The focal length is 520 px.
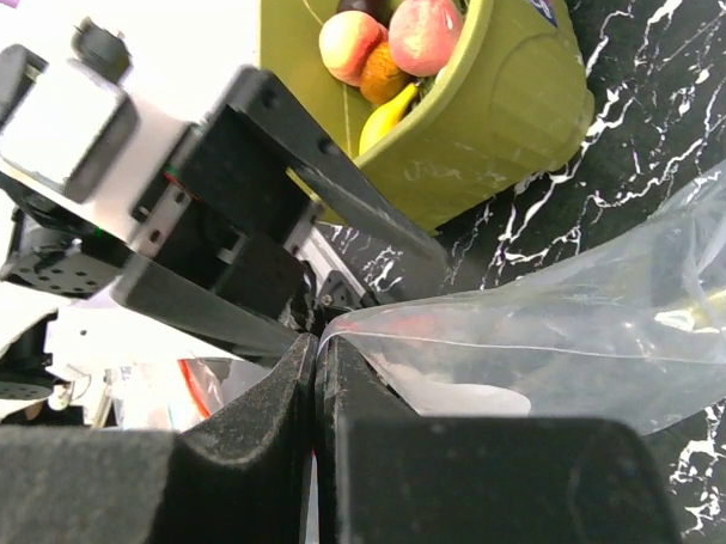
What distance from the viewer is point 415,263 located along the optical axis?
1.801 ft

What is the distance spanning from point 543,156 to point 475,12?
139 mm

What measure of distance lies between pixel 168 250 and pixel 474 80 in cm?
20.9

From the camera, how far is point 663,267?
0.341 meters

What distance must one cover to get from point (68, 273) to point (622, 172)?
38.8 centimetres

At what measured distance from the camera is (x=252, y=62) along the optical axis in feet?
2.268

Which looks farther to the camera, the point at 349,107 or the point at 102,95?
the point at 349,107

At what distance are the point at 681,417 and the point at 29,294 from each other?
1.468 ft

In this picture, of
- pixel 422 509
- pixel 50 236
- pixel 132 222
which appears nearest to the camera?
pixel 422 509

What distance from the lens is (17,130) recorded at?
165mm

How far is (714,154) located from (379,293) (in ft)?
1.114

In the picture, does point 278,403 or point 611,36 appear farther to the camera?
point 611,36

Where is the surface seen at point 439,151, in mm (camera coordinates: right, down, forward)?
(52, -82, 358)

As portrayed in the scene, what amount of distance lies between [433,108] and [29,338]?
0.413 metres

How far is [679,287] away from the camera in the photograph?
33.0cm

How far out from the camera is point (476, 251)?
1.595 feet

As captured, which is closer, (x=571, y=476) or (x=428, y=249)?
(x=571, y=476)

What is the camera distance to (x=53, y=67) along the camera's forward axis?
0.544 feet

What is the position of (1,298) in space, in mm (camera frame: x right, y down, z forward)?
(-263, 19, 367)

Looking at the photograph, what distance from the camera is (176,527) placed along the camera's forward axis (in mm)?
40

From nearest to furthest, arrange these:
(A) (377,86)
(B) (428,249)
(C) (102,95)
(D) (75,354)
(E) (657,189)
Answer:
(C) (102,95), (B) (428,249), (E) (657,189), (D) (75,354), (A) (377,86)

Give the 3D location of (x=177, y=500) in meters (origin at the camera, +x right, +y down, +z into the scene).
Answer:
(-0.015, 0.018, 0.040)

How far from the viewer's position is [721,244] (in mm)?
323
